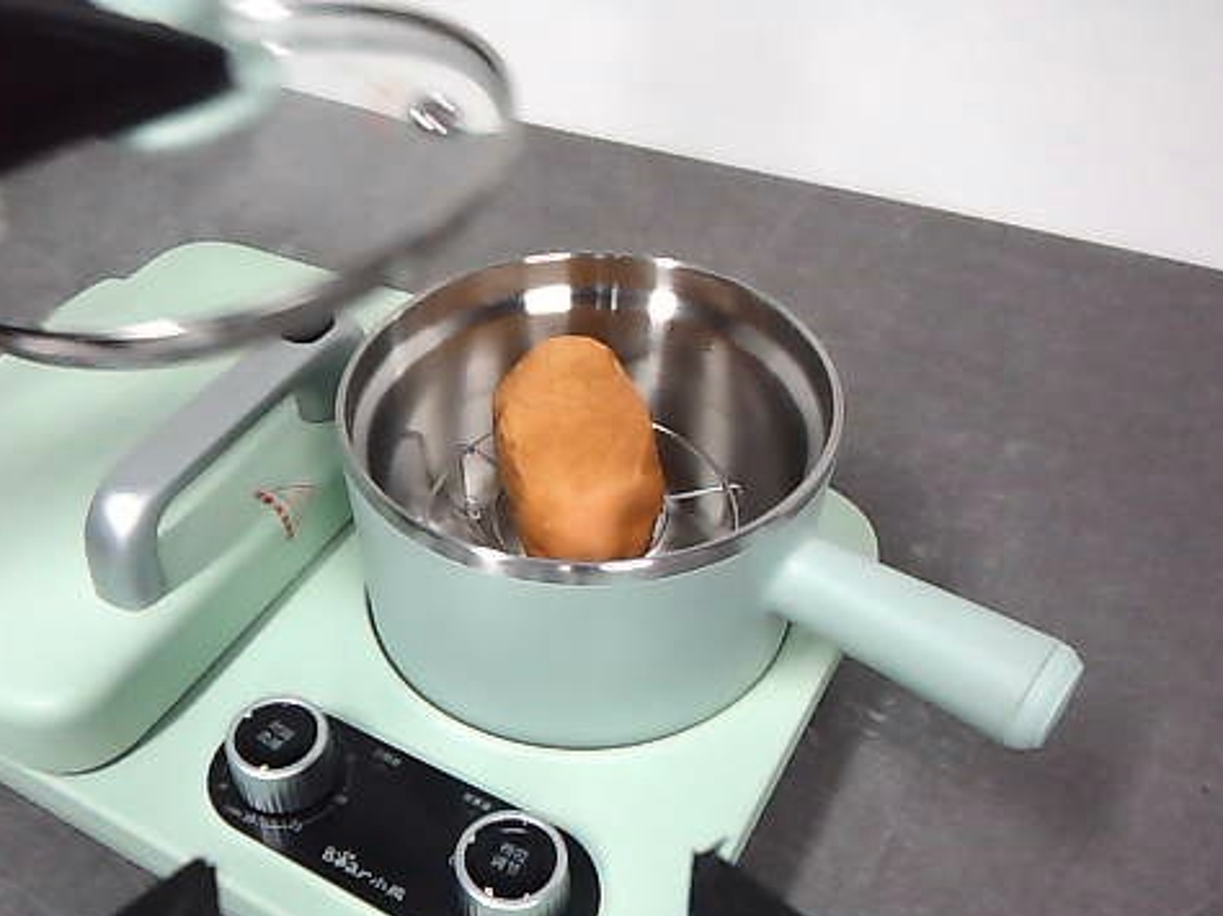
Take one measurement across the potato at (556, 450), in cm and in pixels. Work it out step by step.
Physical size ≈ 4.9 cm
Endpoints: (499, 457), (655, 440)
Size in the image = √((655 - 499)² + (457 - 440)²) = 157 px
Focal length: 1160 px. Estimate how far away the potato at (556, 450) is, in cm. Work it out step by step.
Depth = focal length × physical size / size in the image = 1160 × 4.9 / 157 = 36.2 cm
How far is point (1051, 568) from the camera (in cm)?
49.1
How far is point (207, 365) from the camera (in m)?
0.47
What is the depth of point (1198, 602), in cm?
47.4
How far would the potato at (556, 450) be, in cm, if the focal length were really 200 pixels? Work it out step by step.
Depth = focal length × physical size / size in the image = 200 × 4.9 / 157 = 6.2 cm
